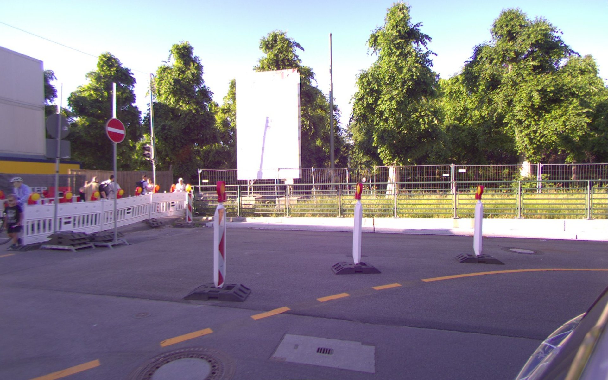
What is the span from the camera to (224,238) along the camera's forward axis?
29.2ft

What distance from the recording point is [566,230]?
9.81 m

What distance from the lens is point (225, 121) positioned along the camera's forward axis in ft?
87.4

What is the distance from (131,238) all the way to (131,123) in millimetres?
17428

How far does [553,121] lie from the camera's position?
48.6ft

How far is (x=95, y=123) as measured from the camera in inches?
835

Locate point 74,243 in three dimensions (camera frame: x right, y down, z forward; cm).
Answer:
(-533, 131, 744)

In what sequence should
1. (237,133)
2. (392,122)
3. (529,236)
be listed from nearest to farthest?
1. (529,236)
2. (237,133)
3. (392,122)

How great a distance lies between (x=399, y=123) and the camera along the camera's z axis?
17070 millimetres

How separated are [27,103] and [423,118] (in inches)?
878

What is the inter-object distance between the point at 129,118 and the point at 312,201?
17.2 meters

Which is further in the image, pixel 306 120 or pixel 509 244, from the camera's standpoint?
pixel 306 120

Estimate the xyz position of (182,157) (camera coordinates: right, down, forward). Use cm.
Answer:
(-783, -183, 2089)

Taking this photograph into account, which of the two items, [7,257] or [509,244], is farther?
[509,244]

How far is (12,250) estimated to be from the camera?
7264 millimetres

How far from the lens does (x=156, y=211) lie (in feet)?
39.5

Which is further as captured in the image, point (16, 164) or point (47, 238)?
point (16, 164)

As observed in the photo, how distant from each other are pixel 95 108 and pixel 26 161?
7.01 metres

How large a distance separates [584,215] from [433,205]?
465 centimetres

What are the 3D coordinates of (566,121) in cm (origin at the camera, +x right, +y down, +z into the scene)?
(1207, -283, 1423)

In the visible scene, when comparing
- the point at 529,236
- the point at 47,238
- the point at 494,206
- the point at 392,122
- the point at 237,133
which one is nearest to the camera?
the point at 47,238

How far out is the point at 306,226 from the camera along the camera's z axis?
1114 cm

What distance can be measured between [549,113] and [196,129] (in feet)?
62.8
